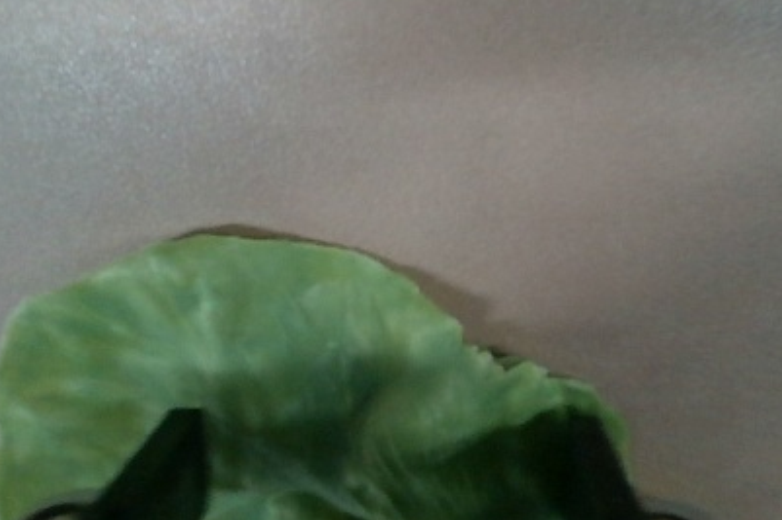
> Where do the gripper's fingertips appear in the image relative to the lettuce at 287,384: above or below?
below
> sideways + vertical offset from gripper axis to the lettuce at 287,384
1.6 cm to the left and 2.7 cm up
